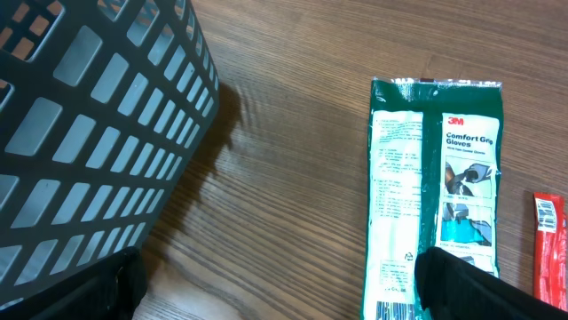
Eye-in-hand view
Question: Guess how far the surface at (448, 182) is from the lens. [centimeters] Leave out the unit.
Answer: 29

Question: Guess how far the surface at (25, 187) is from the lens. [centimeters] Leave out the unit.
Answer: 13

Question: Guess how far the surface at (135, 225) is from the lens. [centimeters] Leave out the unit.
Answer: 26

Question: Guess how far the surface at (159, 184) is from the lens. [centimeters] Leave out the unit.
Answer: 27

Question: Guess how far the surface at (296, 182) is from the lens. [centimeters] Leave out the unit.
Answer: 32

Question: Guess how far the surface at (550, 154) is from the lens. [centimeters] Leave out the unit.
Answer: 30

